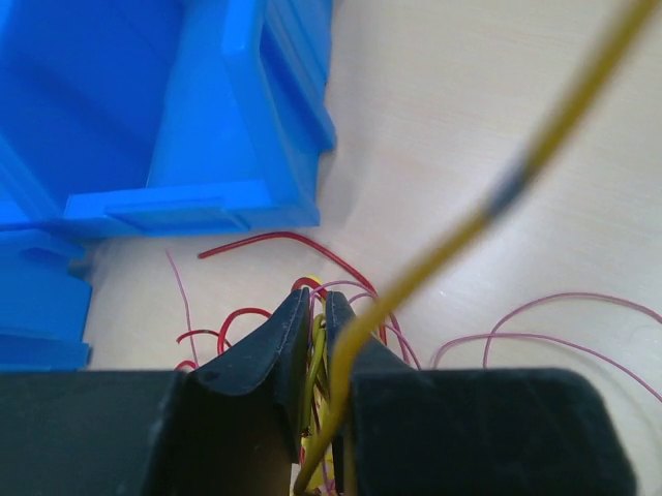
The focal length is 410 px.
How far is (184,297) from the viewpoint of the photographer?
0.251 m

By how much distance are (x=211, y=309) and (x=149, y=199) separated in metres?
0.074

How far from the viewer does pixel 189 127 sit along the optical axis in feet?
0.948

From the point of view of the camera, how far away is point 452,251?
0.210 meters

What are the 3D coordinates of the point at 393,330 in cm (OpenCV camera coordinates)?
(3.1, 4.0, 21.0)

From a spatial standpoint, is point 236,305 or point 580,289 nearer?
point 580,289

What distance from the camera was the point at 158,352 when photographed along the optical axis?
0.245 m

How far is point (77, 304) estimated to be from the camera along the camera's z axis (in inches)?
10.17

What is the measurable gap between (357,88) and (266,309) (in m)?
0.153

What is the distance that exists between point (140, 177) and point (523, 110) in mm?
248

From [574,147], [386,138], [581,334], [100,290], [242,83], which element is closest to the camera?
[242,83]

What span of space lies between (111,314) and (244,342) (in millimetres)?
210

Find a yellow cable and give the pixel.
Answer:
(498, 196)

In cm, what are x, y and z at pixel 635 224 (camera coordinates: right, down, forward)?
(14.5, -1.4, 19.3)

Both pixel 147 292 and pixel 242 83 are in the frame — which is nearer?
pixel 242 83

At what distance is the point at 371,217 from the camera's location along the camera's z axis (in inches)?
9.16

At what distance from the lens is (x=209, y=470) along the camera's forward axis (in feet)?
0.179

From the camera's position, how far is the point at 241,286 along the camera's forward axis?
0.242m
